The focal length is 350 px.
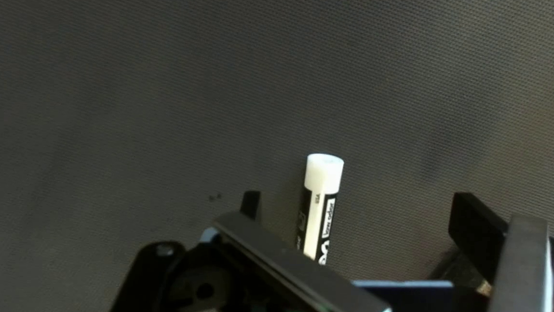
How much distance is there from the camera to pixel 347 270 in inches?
8.30

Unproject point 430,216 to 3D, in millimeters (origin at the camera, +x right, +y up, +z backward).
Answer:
(90, -35, -203)

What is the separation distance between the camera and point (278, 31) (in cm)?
17.4

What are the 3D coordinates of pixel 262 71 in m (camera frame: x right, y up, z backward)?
(-0.007, 0.043, -0.179)

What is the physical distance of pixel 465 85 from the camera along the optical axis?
184mm

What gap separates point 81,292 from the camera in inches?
8.08

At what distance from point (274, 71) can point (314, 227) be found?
8.4 centimetres

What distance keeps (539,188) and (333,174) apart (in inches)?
4.92

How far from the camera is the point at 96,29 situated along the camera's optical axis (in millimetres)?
172

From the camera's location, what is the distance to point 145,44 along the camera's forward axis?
0.17 m

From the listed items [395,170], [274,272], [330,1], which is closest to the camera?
[274,272]

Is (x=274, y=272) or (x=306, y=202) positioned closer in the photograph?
(x=274, y=272)

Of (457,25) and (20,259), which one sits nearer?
(457,25)

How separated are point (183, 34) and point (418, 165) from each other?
142mm

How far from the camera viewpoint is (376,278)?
214 mm

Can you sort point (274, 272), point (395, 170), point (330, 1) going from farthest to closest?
point (395, 170)
point (330, 1)
point (274, 272)

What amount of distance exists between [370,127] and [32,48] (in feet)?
0.56

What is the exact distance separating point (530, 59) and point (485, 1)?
0.04 meters

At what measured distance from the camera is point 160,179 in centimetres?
19.1

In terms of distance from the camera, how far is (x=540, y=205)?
8.01 inches

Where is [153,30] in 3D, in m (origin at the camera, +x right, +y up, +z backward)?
(-0.059, 0.060, -0.173)
